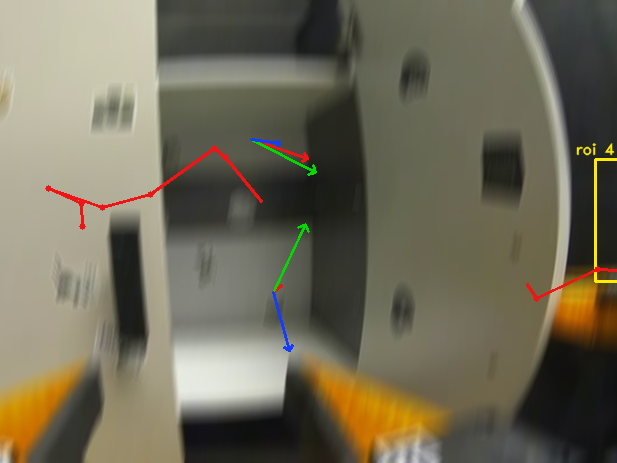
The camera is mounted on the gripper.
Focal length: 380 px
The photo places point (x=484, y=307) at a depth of 0.258 m.
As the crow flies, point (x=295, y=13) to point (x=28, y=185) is 0.502 m.
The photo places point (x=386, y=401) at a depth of 0.121 m.
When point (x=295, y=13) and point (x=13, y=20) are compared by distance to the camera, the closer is point (x=13, y=20).
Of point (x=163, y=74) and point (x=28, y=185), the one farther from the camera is point (x=163, y=74).
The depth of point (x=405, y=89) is 0.325 m.
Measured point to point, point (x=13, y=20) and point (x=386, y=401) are 0.528 m apart.
